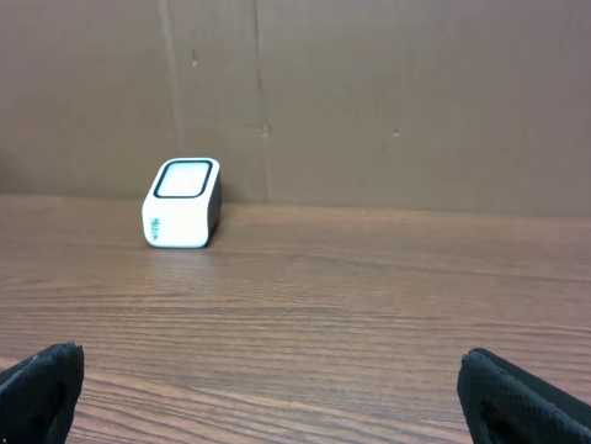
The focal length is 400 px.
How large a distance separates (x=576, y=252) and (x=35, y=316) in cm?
62.4

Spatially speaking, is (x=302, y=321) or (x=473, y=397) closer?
(x=473, y=397)

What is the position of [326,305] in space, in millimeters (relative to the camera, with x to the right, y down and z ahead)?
(32, 85, 414)

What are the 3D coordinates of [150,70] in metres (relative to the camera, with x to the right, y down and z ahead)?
(-0.223, -0.232, 0.598)

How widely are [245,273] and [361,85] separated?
0.991 feet

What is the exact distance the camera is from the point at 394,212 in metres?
0.616

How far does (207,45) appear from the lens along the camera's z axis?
566 mm

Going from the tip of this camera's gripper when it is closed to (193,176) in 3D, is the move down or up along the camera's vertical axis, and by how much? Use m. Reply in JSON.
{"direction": "up", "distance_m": 0.097}

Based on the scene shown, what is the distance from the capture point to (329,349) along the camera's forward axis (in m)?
0.357

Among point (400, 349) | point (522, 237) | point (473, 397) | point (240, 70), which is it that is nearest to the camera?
point (473, 397)

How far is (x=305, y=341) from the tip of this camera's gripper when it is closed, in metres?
0.283

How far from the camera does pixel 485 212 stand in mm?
606

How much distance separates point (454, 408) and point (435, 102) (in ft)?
1.297

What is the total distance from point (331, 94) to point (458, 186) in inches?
8.97

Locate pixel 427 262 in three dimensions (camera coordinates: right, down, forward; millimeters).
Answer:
(156, 48, 486)

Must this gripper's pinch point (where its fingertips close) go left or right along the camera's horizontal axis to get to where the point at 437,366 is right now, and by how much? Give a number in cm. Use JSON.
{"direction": "right", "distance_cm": 12.4}

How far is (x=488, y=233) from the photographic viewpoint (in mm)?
547

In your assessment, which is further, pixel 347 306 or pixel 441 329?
pixel 347 306

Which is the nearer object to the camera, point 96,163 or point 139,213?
point 139,213

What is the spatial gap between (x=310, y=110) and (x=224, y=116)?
0.439ft

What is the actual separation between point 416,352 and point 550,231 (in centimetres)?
32.1

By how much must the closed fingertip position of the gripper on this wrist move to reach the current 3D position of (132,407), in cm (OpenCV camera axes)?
(-12.1, 11.0, 20.7)

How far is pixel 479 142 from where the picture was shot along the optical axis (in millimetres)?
564

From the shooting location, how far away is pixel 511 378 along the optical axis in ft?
0.256

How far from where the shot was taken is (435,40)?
518 mm

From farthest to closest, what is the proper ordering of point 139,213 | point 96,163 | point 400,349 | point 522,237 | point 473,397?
point 96,163 → point 139,213 → point 522,237 → point 400,349 → point 473,397

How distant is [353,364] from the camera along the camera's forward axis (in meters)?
0.342
